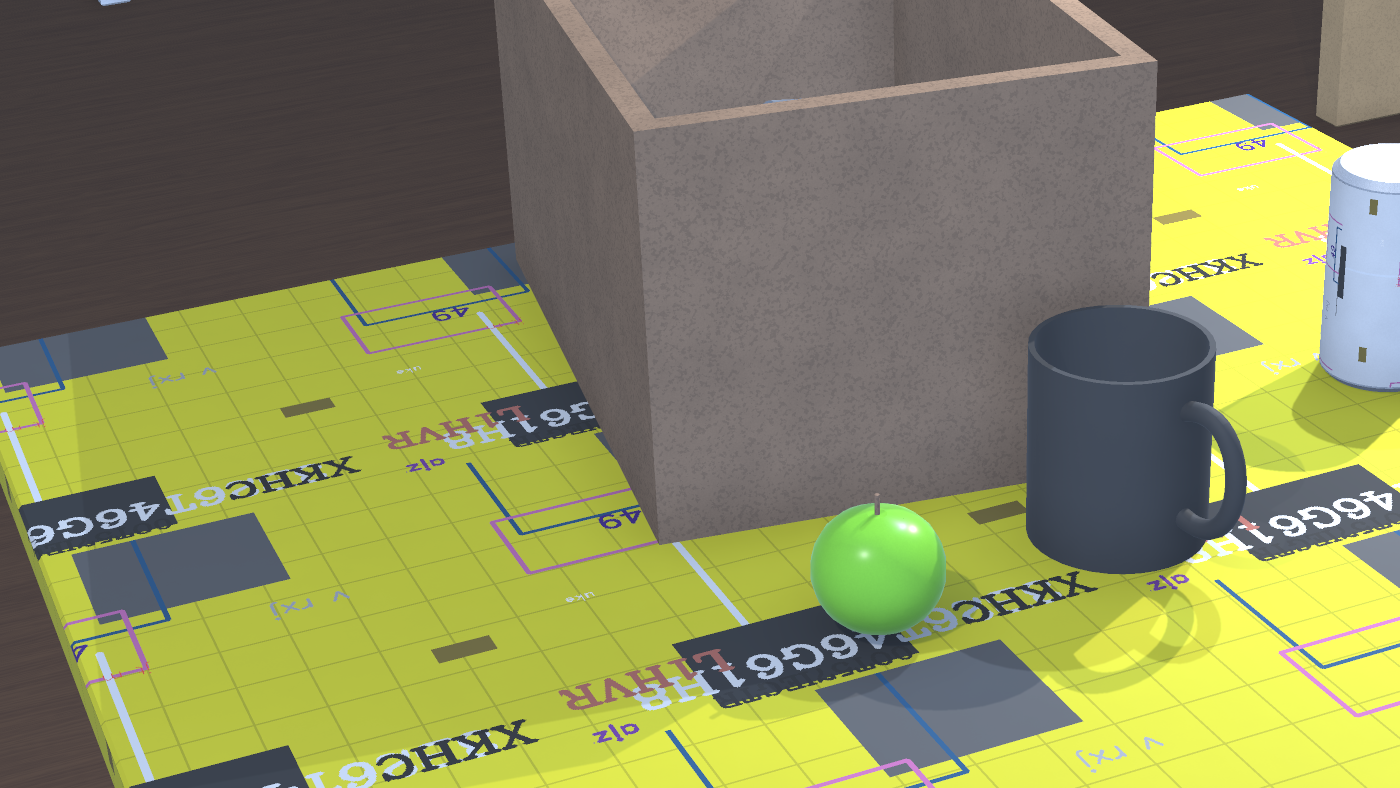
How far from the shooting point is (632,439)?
4.300ft

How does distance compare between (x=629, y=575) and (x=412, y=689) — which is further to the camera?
(x=629, y=575)

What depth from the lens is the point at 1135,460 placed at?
1.209 m

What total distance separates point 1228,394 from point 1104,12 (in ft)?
9.699

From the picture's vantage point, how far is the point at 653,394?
1246 millimetres

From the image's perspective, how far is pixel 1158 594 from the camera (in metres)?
1.219

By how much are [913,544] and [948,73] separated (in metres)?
0.426

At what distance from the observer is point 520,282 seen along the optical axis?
1.582m

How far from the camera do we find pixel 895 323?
126.3 centimetres

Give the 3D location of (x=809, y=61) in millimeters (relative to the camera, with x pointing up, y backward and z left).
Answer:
(206, -1593, -68)

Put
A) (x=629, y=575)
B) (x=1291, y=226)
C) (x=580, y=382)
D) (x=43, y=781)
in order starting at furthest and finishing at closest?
(x=43, y=781), (x=1291, y=226), (x=580, y=382), (x=629, y=575)

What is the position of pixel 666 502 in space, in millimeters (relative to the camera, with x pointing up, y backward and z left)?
(-54, -1273, 17)

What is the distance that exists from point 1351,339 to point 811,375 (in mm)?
322

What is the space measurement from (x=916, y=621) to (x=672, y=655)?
0.114 m

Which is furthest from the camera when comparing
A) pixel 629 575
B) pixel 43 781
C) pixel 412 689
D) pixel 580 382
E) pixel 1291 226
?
pixel 43 781

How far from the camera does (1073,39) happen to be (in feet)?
4.281

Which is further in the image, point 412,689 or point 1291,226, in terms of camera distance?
point 1291,226

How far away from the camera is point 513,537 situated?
129.7cm

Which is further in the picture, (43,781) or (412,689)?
(43,781)

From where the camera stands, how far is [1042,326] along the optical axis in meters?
1.252

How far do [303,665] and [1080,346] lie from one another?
1.347 ft

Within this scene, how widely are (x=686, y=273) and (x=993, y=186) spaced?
6.16 inches

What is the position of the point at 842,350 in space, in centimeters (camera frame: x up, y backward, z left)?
(2.1, -126.2, -7.0)
